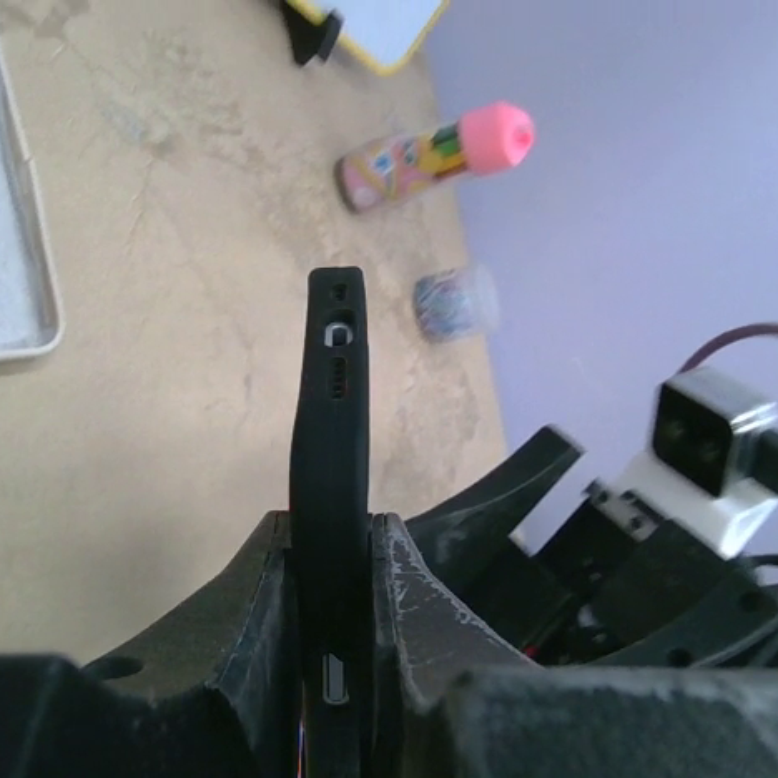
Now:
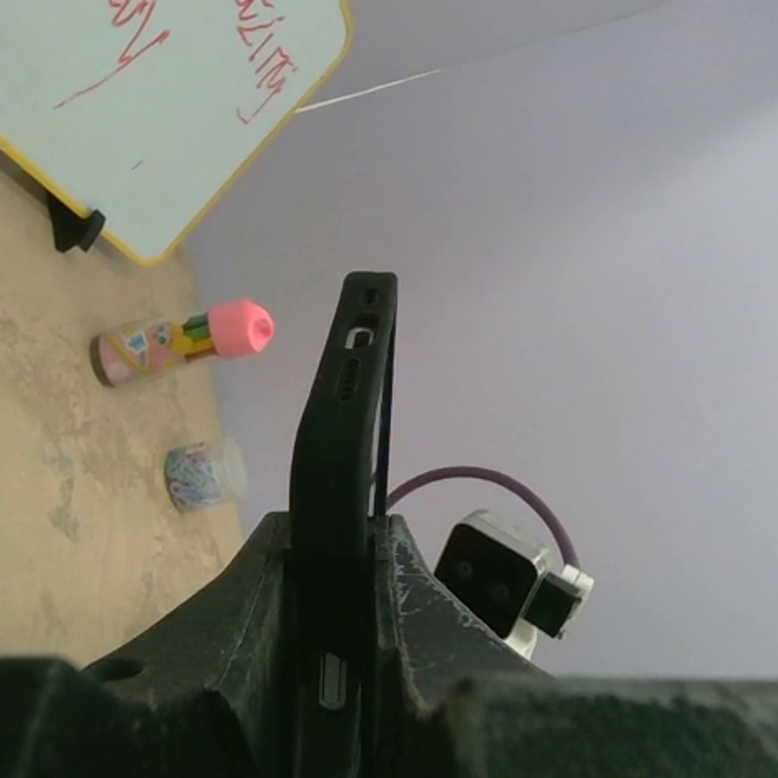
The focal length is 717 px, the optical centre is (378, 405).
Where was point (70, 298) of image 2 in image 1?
[312, 118]
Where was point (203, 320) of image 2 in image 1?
[453, 131]
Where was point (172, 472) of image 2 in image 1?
[421, 303]
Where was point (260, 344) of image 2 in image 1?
[517, 156]
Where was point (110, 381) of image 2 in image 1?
[356, 207]
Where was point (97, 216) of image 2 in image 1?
[332, 22]
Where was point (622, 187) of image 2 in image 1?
out of view
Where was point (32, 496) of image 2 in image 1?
[290, 333]
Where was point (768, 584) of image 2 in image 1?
out of view
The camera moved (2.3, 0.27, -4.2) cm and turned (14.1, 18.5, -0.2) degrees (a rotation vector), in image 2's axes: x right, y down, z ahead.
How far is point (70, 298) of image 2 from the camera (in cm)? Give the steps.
Match in image 1: (312, 118)
Lens distortion: small
Without the rotation = (312, 118) rotated by (-14.1, -18.5, 0.2) degrees = (75, 293)
Shift in x = 75 - 70 = 5 px, too small to triangulate
Depth ~ 51.9 cm
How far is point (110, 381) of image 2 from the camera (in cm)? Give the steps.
Match in image 1: (356, 207)
Lens distortion: small
Without the rotation = (356, 207) rotated by (-14.1, -18.5, 0.2) degrees = (118, 383)
Shift in x = 118 - 110 = 8 px, too small to triangulate
Depth ~ 53.3 cm
